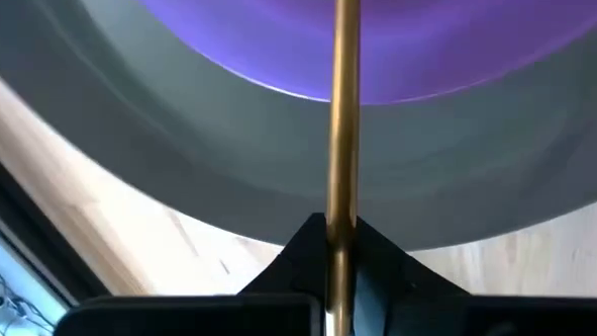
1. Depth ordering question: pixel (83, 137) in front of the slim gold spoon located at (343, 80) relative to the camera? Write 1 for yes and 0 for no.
0
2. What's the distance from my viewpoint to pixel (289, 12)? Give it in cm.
11.3 cm.
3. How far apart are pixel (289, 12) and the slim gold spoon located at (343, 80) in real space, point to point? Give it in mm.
My estimate is 45 mm.
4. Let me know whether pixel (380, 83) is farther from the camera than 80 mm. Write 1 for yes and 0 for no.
1
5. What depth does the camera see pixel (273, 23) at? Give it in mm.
Roughly 116 mm from the viewpoint.
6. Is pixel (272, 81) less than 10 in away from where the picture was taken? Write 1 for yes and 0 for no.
1
